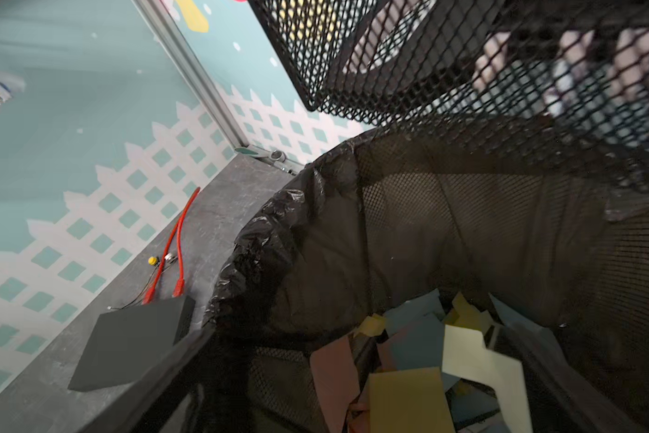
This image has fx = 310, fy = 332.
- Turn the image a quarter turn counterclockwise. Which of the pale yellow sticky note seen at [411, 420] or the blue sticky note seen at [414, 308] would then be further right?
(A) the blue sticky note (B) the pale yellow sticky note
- (B) the pale yellow sticky note
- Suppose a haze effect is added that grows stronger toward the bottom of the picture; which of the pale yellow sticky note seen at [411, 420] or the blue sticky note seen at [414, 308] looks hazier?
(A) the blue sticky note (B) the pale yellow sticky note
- (B) the pale yellow sticky note
